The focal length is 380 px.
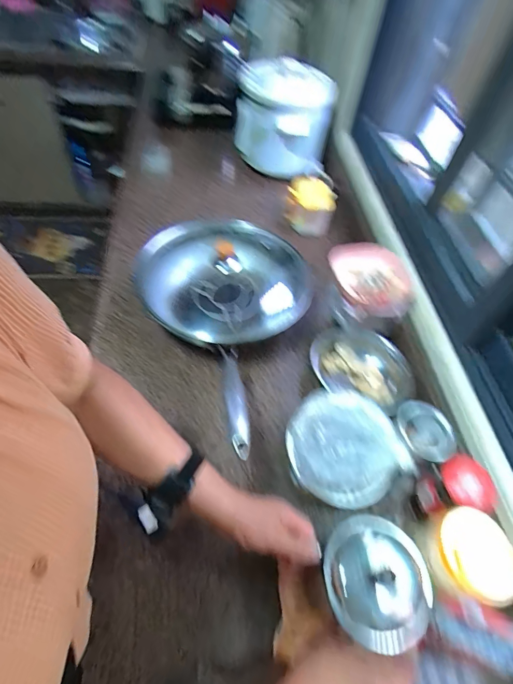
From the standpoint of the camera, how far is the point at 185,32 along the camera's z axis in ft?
4.239

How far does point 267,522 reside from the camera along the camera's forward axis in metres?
0.439

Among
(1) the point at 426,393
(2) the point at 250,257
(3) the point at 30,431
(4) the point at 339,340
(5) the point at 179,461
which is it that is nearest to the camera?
(3) the point at 30,431

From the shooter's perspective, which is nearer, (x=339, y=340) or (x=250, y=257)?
(x=339, y=340)

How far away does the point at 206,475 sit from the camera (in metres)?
0.449

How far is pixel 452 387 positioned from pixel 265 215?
66.5 cm

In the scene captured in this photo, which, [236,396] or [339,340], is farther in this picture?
[339,340]

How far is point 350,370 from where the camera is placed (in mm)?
726

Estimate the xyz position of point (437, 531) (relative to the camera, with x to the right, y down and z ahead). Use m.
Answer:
(0.232, 0.242, 0.482)

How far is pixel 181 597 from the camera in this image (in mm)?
502

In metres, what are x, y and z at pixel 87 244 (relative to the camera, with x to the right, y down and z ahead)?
(-0.885, -0.512, 1.978)

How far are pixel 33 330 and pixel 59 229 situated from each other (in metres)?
1.979

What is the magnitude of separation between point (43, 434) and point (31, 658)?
0.128 m

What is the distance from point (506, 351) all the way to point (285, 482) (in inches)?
15.64

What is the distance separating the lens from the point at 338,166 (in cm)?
96.3

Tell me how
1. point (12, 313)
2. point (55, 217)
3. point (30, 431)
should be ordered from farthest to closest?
point (55, 217) > point (12, 313) > point (30, 431)

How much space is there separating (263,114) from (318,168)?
200 mm

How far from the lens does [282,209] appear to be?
98.6 cm

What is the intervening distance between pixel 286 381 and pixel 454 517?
1.110 feet

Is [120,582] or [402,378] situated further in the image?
[402,378]

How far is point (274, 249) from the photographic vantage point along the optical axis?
82.3cm

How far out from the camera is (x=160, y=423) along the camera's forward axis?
45.1cm

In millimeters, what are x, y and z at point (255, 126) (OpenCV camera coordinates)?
(-4, -589, 1032)
